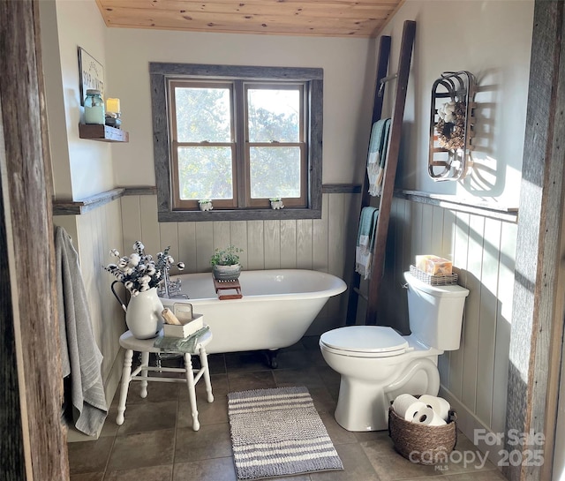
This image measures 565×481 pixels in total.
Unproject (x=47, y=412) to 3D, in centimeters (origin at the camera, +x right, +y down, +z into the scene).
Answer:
(-38, 28, 76)

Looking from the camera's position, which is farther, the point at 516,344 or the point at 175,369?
the point at 175,369

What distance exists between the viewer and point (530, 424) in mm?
1987

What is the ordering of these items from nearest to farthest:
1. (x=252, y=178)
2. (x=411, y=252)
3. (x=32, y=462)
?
(x=32, y=462) < (x=411, y=252) < (x=252, y=178)

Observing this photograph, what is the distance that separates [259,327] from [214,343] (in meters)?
0.31

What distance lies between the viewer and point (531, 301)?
1.93 m

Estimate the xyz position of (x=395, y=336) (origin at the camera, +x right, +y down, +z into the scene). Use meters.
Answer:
(0.62, 0.53, 2.57)

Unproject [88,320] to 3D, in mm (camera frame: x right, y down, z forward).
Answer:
(-948, 393, 2287)

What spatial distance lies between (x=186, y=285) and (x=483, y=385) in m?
2.10

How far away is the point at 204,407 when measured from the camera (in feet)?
9.05

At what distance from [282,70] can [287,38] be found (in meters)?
0.23

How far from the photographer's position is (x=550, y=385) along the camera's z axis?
6.48 ft

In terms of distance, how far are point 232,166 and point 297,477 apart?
2298 millimetres

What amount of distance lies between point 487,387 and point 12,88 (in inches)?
91.2

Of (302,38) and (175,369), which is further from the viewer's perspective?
(302,38)

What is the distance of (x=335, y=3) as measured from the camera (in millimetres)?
3117

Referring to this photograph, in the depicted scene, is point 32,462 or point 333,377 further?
point 333,377

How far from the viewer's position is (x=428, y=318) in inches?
97.6

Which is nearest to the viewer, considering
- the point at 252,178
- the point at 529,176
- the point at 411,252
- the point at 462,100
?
the point at 529,176

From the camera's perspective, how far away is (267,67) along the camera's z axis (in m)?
3.49

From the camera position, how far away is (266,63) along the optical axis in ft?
11.5

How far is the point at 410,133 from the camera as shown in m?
3.04

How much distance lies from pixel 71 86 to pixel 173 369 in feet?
5.37
